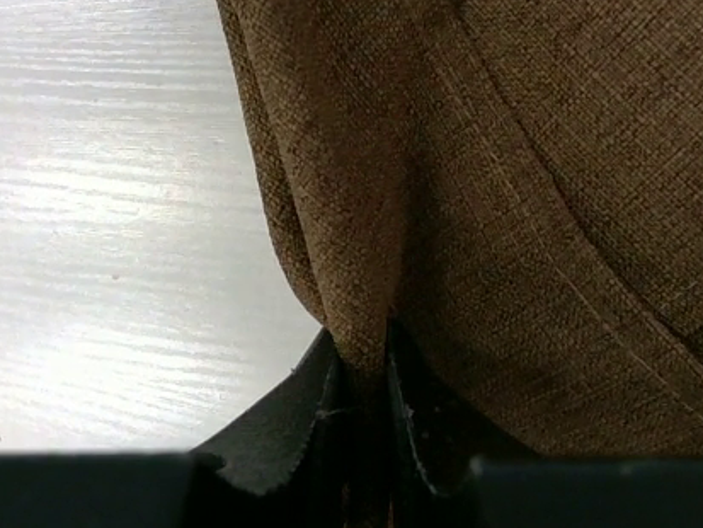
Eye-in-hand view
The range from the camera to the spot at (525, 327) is 132 millimetres.
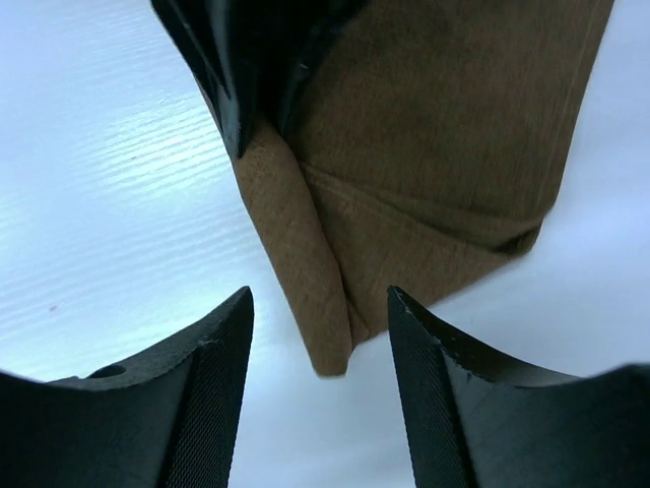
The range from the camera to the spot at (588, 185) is 221 millimetres.
